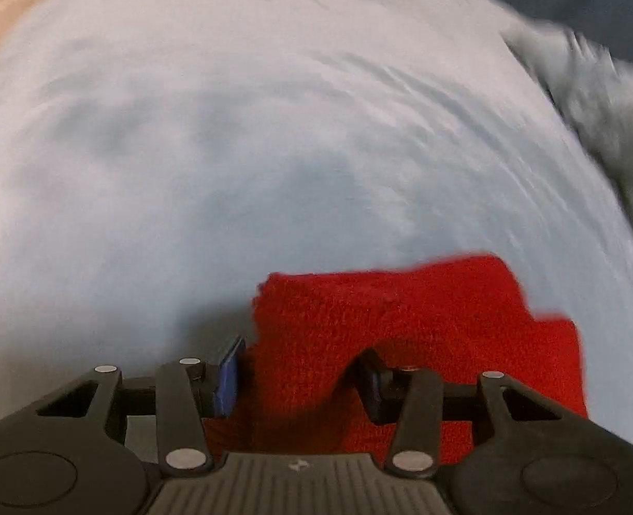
point (x=157, y=206) depth value = 0.242 metres
point (x=398, y=13) to point (x=581, y=110) straight line = 0.446 metres
straight-line distance point (x=157, y=206) to point (x=535, y=307) = 0.368 metres
point (x=356, y=507) depth = 0.050 metres
